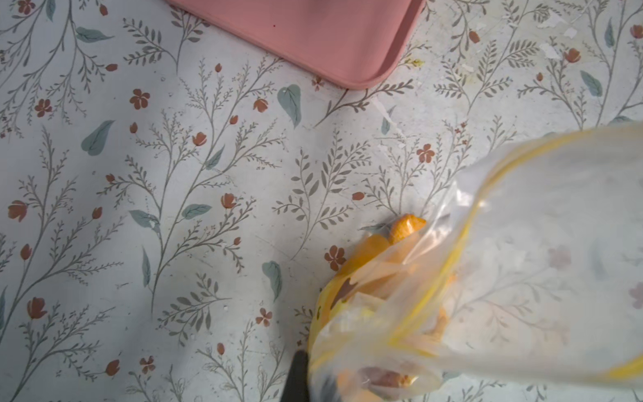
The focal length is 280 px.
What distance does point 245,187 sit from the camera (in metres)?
0.215

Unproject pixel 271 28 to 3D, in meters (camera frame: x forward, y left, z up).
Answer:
(0.229, 0.042, 0.133)

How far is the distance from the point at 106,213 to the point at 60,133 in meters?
0.076

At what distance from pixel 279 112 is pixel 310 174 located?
0.054 meters

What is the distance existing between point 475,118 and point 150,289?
0.283 m

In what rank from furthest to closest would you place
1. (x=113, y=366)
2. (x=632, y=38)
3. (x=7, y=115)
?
(x=632, y=38) > (x=7, y=115) > (x=113, y=366)

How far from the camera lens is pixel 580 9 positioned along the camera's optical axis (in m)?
0.241

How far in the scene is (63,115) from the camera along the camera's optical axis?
0.714ft

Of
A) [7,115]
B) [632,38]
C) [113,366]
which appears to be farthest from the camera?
[632,38]

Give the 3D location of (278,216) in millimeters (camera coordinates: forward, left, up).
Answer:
(212, 34, -11)

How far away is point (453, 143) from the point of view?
0.224 m

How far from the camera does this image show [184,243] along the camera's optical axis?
208 mm

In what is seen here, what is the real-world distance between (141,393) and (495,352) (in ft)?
0.859

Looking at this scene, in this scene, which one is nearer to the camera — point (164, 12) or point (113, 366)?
point (113, 366)

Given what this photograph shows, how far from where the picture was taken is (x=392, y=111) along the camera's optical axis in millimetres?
226

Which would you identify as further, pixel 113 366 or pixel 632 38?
pixel 632 38

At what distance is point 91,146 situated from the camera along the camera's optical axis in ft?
0.706

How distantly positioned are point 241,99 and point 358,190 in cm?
11.8

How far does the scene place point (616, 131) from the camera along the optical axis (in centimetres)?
22.7

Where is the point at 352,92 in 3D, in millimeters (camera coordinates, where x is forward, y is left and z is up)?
(227, -24, 82)

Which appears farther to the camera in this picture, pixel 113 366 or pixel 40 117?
pixel 40 117

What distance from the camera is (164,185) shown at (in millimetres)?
213

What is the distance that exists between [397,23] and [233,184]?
182mm
